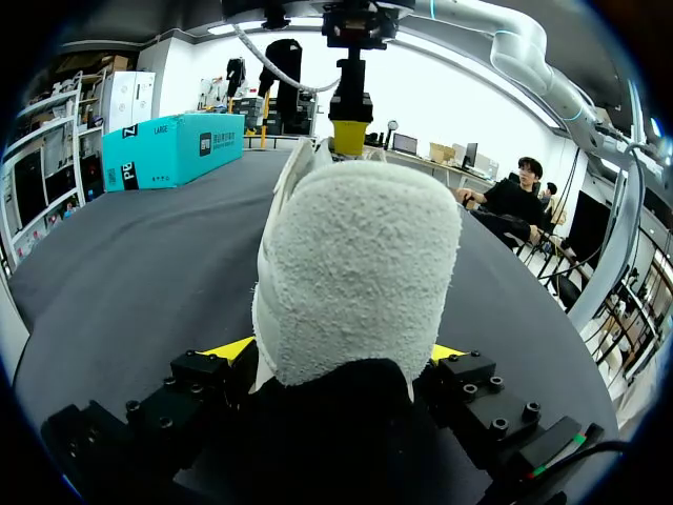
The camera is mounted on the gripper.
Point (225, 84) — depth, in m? about 2.3 m
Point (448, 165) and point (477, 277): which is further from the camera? point (448, 165)
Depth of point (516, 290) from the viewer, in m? about 0.2 m
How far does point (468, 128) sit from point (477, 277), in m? about 3.7 m
